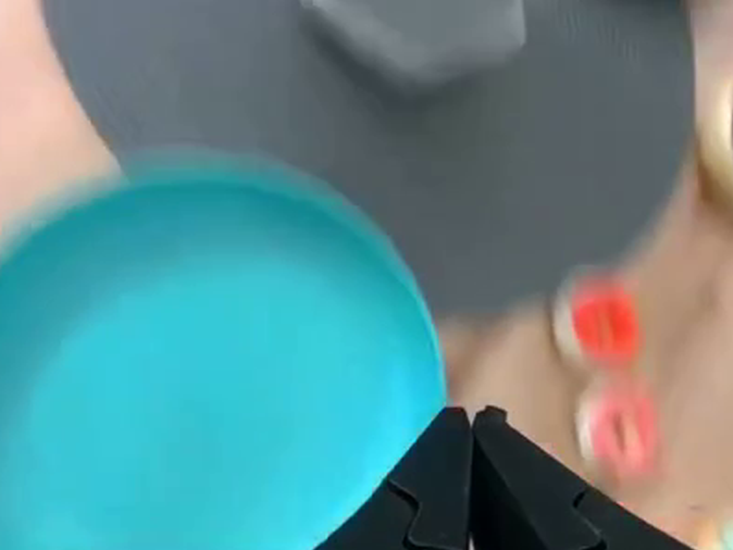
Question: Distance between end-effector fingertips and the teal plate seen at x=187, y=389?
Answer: 183 millimetres

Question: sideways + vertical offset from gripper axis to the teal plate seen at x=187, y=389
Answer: 111 millimetres left, then 53 millimetres down

